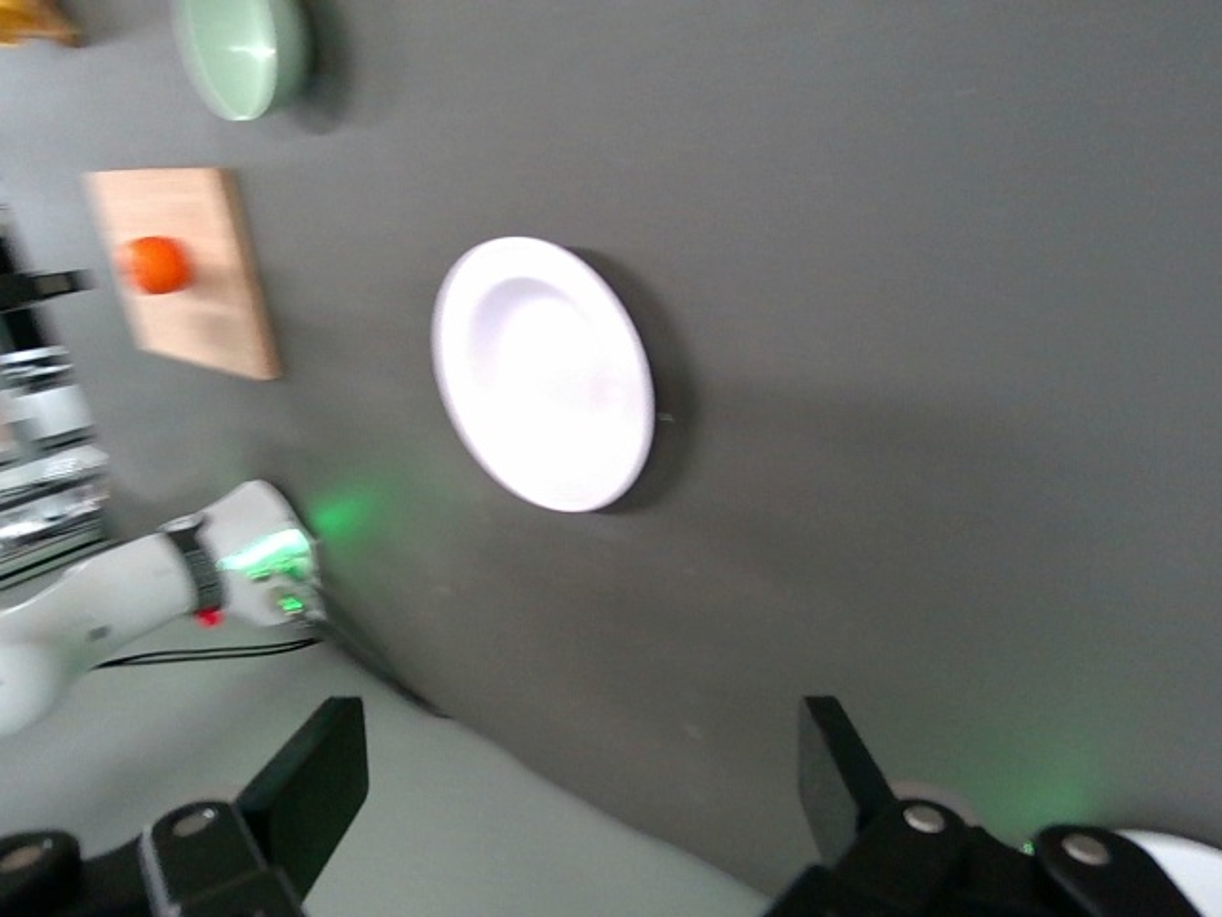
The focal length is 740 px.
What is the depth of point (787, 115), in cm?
42.2
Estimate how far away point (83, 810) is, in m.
0.830
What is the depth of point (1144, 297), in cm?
35.2
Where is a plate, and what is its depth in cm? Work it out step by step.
Pixel: (541, 367)
Opposite edges: (479, 247), (608, 504)
Apparent size = sqrt((608 - 479)**2 + (504 - 247)**2) = 288 px
Actual size ~ 21.9 cm
Distance from the camera = focal length * actual size / apparent size = 740 * 21.9 / 288 = 56.3 cm
